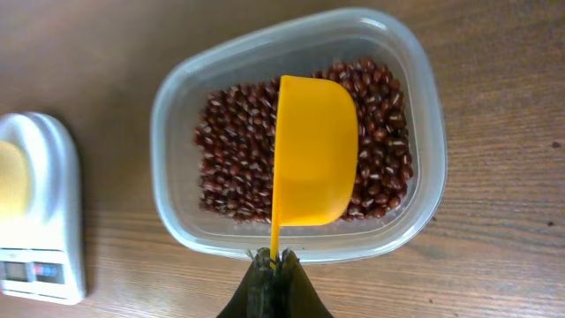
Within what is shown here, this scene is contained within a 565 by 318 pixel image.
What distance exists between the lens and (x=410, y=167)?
0.15 metres

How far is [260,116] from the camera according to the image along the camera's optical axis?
0.607 feet

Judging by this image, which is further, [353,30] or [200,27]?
[200,27]

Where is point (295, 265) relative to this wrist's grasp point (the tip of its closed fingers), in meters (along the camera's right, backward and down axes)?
(0.004, 0.017, -0.006)

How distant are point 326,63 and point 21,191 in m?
0.33

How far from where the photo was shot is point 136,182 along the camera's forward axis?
29.5cm

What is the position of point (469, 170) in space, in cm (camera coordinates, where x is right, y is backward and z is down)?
(11.4, -17.1, 0.7)

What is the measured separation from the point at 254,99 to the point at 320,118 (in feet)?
0.30

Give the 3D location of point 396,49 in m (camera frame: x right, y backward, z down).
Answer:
(0.051, -0.125, -0.048)

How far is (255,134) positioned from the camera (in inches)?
7.31

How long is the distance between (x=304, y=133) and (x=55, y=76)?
420mm

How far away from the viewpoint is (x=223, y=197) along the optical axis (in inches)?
7.59

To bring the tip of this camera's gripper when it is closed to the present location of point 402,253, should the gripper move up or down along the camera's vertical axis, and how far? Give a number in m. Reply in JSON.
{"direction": "down", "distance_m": 0.027}

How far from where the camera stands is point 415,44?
0.12 meters

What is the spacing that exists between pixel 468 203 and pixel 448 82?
7.5 cm

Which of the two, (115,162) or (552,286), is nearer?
(552,286)

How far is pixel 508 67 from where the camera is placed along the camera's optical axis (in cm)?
16.6

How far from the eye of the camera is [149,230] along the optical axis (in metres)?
0.28

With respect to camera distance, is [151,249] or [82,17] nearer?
[151,249]

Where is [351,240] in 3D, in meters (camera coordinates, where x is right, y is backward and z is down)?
(0.032, -0.129, 0.037)

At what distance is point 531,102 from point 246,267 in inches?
8.68

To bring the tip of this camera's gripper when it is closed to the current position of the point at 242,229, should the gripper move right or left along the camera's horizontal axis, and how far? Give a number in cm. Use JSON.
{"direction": "left", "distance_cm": 2.3}

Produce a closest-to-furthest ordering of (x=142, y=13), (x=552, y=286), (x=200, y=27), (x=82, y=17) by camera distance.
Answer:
(x=552, y=286) < (x=200, y=27) < (x=142, y=13) < (x=82, y=17)

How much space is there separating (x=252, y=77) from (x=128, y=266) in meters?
0.24

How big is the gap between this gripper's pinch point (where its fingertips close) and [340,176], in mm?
37

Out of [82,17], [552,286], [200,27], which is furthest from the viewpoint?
[82,17]

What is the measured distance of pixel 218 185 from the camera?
0.632 feet
